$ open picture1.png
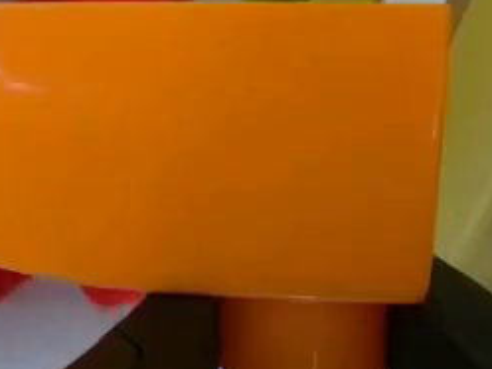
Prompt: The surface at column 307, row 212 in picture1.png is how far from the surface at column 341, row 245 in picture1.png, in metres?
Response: About 0.006 meters

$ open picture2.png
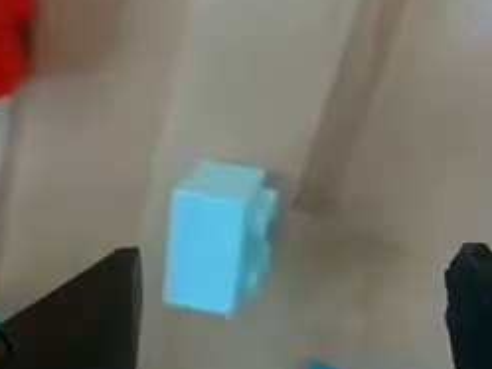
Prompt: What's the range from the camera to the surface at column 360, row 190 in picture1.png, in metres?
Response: About 0.076 meters

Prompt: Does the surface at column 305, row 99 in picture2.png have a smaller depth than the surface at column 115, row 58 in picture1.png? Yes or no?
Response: No

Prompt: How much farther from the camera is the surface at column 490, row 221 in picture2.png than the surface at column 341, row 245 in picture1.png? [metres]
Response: 0.102 meters

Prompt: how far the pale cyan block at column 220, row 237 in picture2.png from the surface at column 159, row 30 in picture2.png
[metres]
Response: About 0.064 meters

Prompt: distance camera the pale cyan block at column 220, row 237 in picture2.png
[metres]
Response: About 0.163 meters

